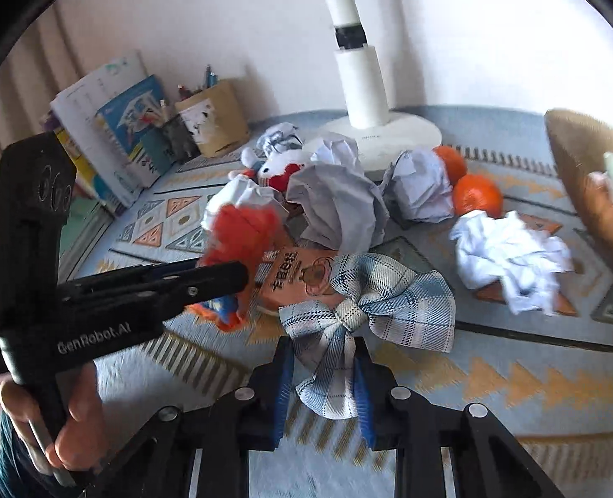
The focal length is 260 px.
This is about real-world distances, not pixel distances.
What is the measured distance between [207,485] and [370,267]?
0.350 ft

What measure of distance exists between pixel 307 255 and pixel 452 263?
0.097m

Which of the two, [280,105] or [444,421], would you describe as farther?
[280,105]

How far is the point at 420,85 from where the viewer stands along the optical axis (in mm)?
271

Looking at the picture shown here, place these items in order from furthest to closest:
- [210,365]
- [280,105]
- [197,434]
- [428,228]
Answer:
[280,105] → [428,228] → [210,365] → [197,434]

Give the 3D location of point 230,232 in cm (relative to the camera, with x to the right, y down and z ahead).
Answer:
(-4.9, -1.1, 16.0)

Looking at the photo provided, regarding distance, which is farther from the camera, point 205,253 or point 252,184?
point 252,184

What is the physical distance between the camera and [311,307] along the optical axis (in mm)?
115

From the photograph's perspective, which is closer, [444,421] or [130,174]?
[444,421]

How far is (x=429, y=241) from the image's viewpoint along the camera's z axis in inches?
6.65

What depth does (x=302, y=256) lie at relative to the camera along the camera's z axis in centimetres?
16.4

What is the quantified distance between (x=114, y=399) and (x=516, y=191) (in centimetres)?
41.6

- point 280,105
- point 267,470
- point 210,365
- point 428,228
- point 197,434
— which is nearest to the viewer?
point 197,434

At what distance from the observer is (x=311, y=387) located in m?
0.102

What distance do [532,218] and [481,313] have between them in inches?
4.37

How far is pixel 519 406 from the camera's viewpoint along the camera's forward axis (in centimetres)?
8.0

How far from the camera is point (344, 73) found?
23.5 cm

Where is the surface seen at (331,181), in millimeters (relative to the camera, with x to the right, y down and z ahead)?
(14, -39, 142)

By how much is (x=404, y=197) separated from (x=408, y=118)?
18.4 cm

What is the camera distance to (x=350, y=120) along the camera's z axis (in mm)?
288

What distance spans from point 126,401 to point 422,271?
0.256 meters

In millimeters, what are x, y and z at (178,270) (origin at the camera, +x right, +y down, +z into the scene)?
(-83, 12, 152)

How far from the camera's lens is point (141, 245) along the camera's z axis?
298 mm
